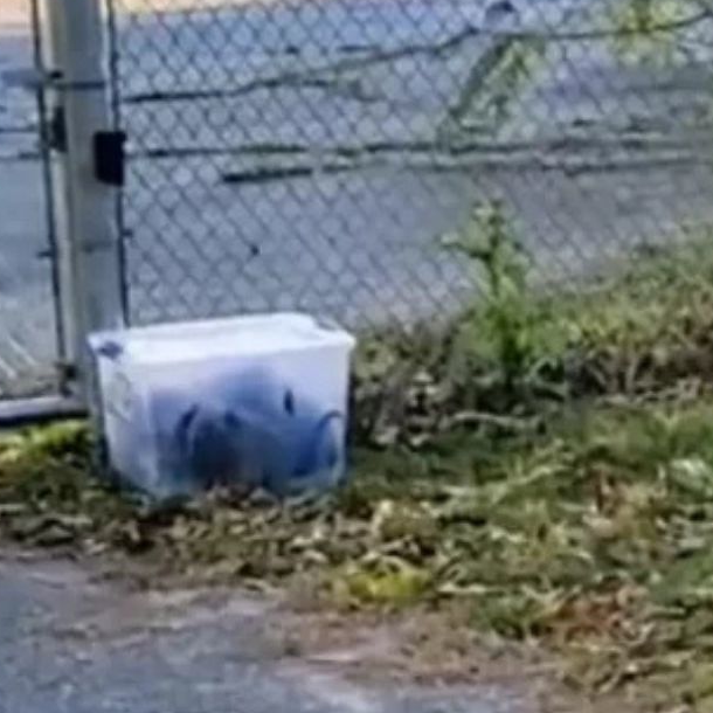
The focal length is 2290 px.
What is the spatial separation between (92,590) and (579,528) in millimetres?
816

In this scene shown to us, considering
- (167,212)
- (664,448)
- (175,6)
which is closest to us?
(664,448)

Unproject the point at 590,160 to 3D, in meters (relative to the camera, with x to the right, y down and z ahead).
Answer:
(0.68, -0.57, 6.66)

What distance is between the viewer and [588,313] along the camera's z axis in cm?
489

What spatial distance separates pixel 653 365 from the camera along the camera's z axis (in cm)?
478

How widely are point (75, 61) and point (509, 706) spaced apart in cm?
160

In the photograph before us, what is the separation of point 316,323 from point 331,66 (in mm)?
2608

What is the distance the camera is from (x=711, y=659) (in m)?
3.27

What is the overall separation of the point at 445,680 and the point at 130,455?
1003 millimetres

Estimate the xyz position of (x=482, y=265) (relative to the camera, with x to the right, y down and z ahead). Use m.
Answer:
(0.26, -0.19, 4.81)

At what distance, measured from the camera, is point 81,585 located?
3712 mm

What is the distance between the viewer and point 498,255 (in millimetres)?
4719

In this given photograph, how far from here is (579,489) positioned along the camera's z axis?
4.05 meters

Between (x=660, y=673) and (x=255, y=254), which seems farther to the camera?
(x=255, y=254)

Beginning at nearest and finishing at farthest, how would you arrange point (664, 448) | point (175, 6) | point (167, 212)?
1. point (664, 448)
2. point (175, 6)
3. point (167, 212)

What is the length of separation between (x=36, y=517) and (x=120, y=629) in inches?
22.7

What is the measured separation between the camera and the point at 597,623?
3.44 m

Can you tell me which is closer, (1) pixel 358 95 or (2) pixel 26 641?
(2) pixel 26 641

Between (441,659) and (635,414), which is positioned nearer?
(441,659)

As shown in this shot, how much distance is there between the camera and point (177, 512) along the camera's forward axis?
3.97 meters

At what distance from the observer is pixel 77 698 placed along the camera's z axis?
322cm

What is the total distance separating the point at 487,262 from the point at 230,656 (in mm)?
1562

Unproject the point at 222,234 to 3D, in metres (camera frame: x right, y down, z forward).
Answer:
(-0.39, -0.35, 6.65)
